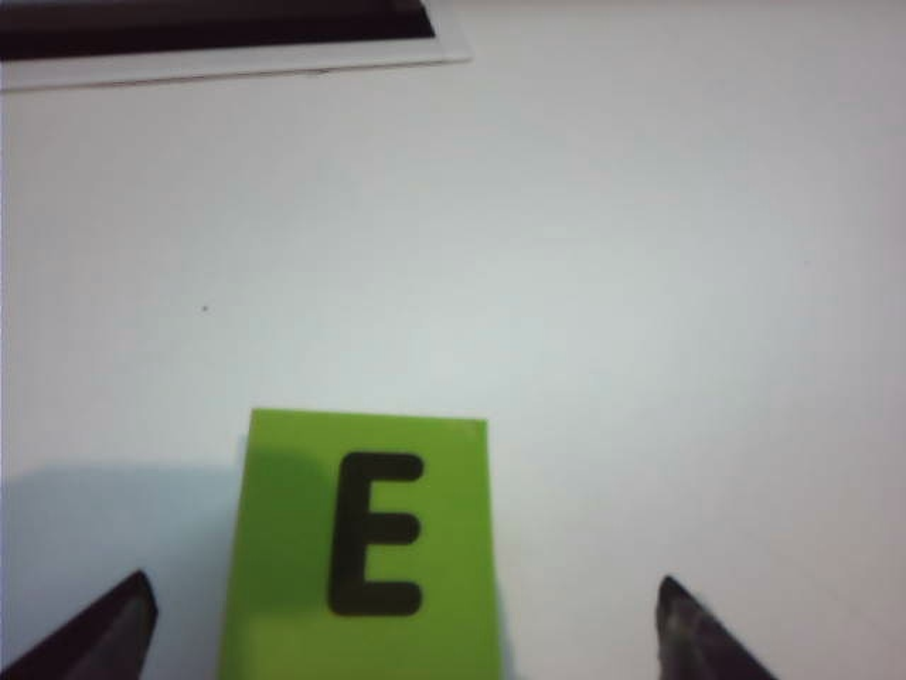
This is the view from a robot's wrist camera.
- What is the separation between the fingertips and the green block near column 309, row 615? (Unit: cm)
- 2.9 cm
